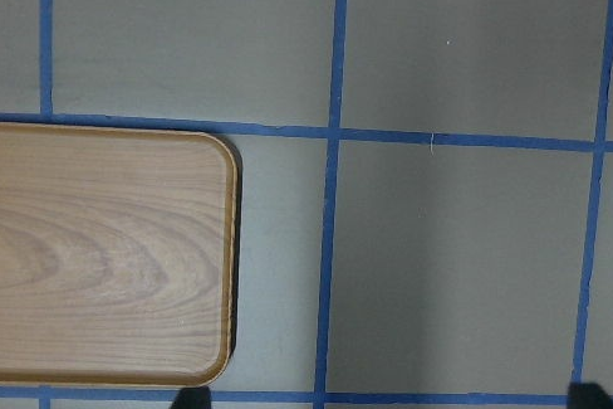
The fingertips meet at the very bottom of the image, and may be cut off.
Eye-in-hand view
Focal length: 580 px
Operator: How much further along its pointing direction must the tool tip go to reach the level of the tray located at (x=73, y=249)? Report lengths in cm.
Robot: approximately 33.9 cm
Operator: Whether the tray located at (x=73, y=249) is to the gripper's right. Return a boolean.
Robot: false
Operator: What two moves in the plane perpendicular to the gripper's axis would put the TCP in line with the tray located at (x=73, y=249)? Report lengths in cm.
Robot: left 24.2 cm and down 3.0 cm
